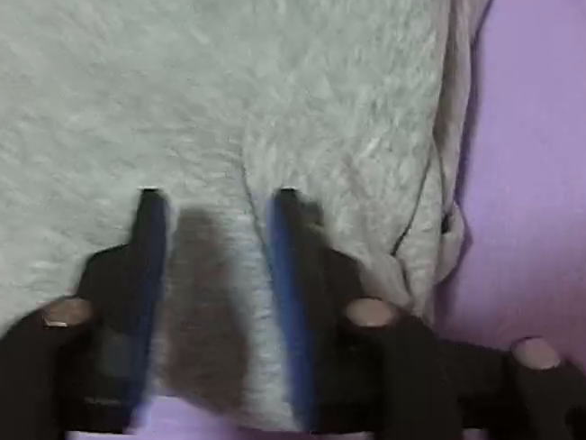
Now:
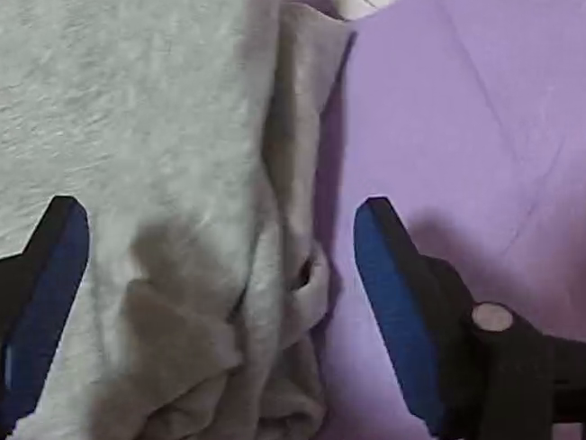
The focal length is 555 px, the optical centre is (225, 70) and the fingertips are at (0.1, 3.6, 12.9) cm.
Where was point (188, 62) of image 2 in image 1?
out of view
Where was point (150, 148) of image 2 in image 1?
[301, 68]
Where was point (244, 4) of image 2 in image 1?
out of view
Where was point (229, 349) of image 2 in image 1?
[398, 284]
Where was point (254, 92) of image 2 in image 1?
[440, 25]
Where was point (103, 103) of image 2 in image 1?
[244, 12]
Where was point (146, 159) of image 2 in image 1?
[296, 78]
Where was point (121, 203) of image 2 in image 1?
[266, 121]
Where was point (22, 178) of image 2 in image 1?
[130, 78]
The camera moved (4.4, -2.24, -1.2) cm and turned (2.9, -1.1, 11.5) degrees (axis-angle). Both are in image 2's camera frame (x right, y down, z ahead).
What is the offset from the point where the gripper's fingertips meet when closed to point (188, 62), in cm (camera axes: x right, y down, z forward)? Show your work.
Match in image 1: out of view, so can't triangulate
Depth ≈ 16.6 cm
Right of the camera = (x - centre x) × depth / focal length = (188 - 225) × 16.6 / 555 = -1.1 cm
Down from the camera = (y - centre y) × depth / focal length = (62 - 70) × 16.6 / 555 = -0.2 cm
Offset = (right, down, depth) - fingertips = (-1.1, -0.2, 16.6) - (0.1, 3.6, 12.9) = (-1.2, -3.8, 3.7) cm
Is that point where the fingertips would close? no
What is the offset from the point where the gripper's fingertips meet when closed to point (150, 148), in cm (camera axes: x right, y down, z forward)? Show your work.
Match in image 1: (301, 68)
Lens distortion: small
Without the rotation = (301, 68) rotated by (-2.9, 1.1, -11.5) degrees = (313, 80)
Parallax in x = 313 - 150 = 163 px
Pixels from centre = 313 - 225 = 88 px
Depth = (focal length × move right - pixels from centre × move ahead) / parallax = (555 × 4.4 - 88 × (-1.2)) / 163 = (2442 - (-105.6)) / 163 = 2547.6 / 163 = 15.6 cm
Right of the camera = (x - centre x) × depth / focal length = (150 - 225) × 15.6 / 555 = -2.1 cm
Down from the camera = (y - centre y) × depth / focal length = (148 - 70) × 15.6 / 555 = 2.2 cm
Offset = (right, down, depth) - fingertips = (-2.1, 2.2, 15.6) - (0.1, 3.6, 12.9) = (-2.2, -1.4, 2.7) cm
Is that point where the fingertips would close? no
